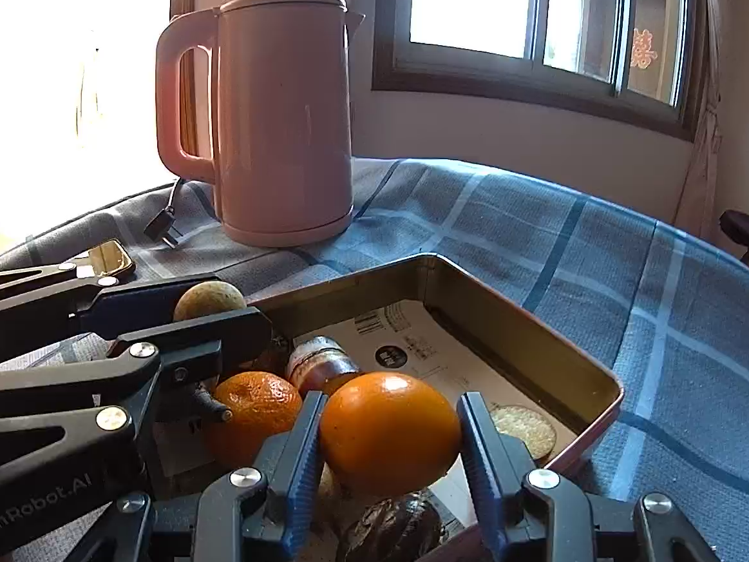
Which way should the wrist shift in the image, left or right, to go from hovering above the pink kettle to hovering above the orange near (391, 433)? right
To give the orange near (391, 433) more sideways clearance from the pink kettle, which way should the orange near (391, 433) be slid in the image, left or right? right
